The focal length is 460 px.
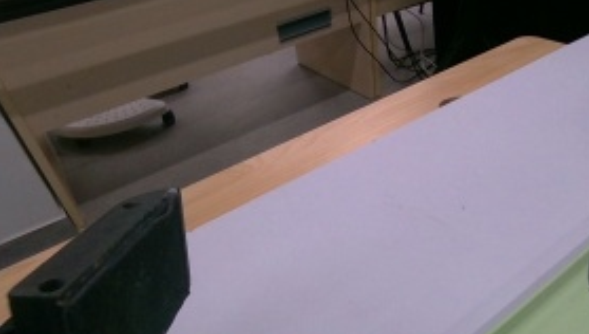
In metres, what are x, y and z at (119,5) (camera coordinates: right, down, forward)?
(-0.430, -0.400, 1.193)

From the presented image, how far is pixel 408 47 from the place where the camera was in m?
1.792

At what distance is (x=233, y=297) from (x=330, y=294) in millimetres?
70

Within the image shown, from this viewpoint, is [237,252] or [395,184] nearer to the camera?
[237,252]

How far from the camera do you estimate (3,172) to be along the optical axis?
3.930ft

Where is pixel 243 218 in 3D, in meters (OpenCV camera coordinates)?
(-0.042, 0.044, 0.396)

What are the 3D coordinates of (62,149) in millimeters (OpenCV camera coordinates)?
(-854, -65, 1790)

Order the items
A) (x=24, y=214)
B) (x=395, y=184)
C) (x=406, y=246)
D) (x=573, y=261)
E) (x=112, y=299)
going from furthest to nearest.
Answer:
(x=24, y=214) > (x=395, y=184) > (x=406, y=246) > (x=573, y=261) > (x=112, y=299)

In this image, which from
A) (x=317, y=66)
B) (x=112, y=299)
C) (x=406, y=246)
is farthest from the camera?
(x=317, y=66)

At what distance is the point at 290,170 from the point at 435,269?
0.678ft

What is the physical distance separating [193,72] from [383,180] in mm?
1080

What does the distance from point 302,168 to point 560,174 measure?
0.244 meters

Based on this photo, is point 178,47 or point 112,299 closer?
point 112,299

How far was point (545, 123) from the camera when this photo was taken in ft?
1.452

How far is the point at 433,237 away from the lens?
1.121ft

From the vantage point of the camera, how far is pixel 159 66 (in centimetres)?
131.9

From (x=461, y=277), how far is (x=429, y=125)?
0.675ft

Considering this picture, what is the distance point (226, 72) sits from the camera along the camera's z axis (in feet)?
7.038

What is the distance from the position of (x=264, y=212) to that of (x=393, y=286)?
13.6 cm

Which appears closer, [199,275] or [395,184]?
[199,275]

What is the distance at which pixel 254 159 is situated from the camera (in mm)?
504

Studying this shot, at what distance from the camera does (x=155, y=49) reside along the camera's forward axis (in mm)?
1292

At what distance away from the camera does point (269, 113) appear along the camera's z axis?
1783 mm
